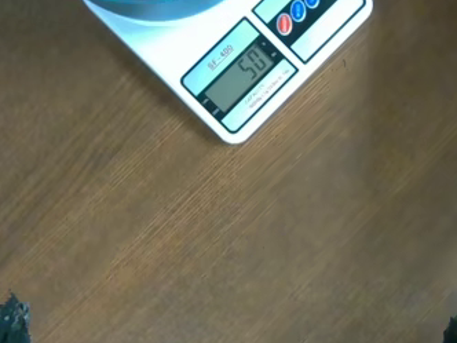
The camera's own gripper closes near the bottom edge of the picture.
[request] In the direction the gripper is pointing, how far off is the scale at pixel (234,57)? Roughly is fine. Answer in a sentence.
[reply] Moving straight along its axis, the tool tip reaches the level of the scale at pixel (234,57) after 26 centimetres.
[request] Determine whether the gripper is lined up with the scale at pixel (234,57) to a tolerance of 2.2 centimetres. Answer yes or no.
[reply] Yes
